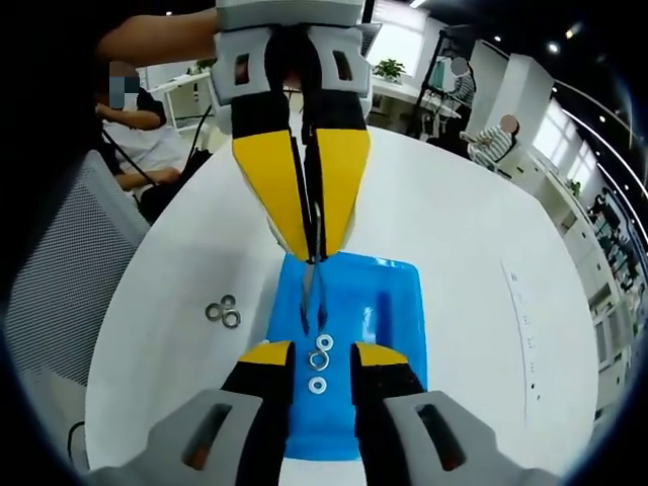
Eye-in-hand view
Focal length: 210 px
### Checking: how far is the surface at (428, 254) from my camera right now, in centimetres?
27 cm

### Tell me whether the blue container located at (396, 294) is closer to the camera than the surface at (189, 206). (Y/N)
Y

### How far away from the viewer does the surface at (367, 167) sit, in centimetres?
39 cm

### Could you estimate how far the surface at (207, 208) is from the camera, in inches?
11 in

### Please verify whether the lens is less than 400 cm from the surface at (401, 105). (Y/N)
Y

